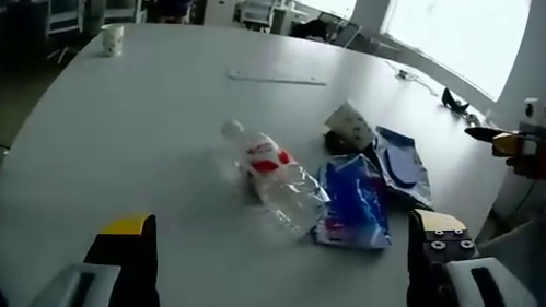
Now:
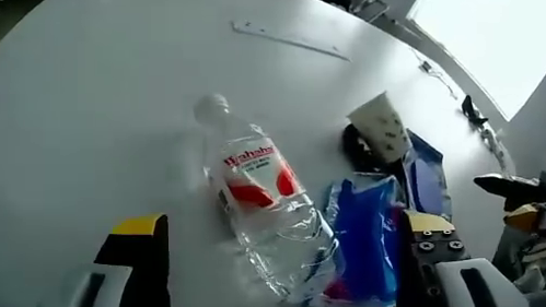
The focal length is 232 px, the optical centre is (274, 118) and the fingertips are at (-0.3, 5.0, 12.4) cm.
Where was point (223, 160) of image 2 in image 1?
[247, 151]
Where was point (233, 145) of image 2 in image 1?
[251, 143]
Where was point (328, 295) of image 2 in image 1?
[329, 231]
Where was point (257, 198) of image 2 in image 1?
[269, 166]
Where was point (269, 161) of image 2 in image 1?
[273, 148]
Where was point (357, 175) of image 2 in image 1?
[335, 158]
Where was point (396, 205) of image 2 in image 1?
[371, 176]
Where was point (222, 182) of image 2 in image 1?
[248, 165]
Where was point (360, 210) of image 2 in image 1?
[343, 180]
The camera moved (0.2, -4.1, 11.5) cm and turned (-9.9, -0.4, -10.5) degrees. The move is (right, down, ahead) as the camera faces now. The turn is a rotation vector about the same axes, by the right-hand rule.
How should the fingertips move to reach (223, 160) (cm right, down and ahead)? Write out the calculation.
In image 1: (247, 151)
Lens distortion: small
Corrected for the turn = (247, 151) rotated by (9.9, 0.4, 10.5) degrees = (247, 106)
Shift in y = 106 − 160 = -54 px
Pixels from centre = 106 − 118 = -12 px
Depth = (focal length × move down − pixels from centre × move ahead) ÷ shift = (232 × (-4.1) − (-12) × 11.5) ÷ (-54) = (-951.2 − (-138)) ÷ (-54) = -813.2 ÷ (-54) = 15.1 cm
Right of the camera = (x − centre x) × depth ÷ focal length = (223 − 274) × 15.1 ÷ 232 = -3.3 cm
Down from the camera = (y − centre y) × depth ÷ focal length = (160 − 118) × 15.1 ÷ 232 = 2.7 cm
From the fingertips = (right, down, depth) − fingertips = (-3.3, 2.7, 15.1) − (-0.3, 5.0, 12.4) = (-3.0, -2.3, 2.7) cm
Is that point where the fingertips would close? no
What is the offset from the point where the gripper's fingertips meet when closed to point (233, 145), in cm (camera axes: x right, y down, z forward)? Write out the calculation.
In image 1: (251, 143)
Lens distortion: small
Corrected for the turn = (251, 143) rotated by (9.9, 0.4, 10.5) degrees = (252, 99)
Shift in y = 99 − 145 = -46 px
Pixels from centre = 99 − 118 = -19 px
Depth = (focal length × move down − pixels from centre × move ahead) ÷ shift = (232 × (-4.1) − (-19) × 11.5) ÷ (-46) = (-951.2 − (-218.5)) ÷ (-46) = -732.7 ÷ (-46) = 15.9 cm
Right of the camera = (x − centre x) × depth ÷ focal length = (233 − 274) × 15.9 ÷ 232 = -2.8 cm
Down from the camera = (y − centre y) × depth ÷ focal length = (145 − 118) × 15.9 ÷ 232 = 1.9 cm
From the fingertips = (right, down, depth) − fingertips = (-2.8, 1.9, 15.9) − (-0.3, 5.0, 12.4) = (-2.5, -3.1, 3.5) cm
Is that point where the fingertips would close? no
